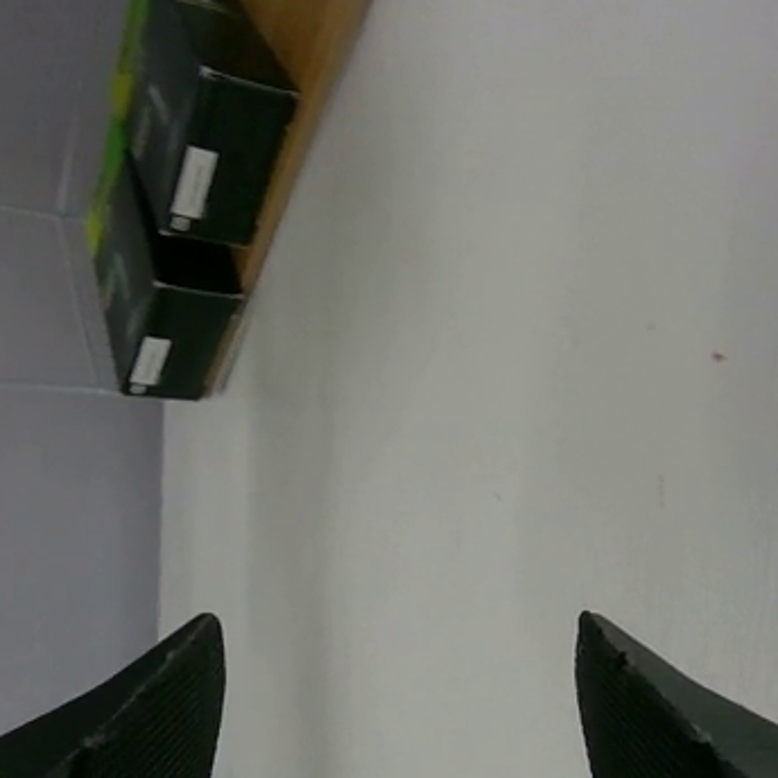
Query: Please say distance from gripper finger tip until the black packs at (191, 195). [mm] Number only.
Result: 421
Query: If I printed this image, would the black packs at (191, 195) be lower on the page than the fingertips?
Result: no
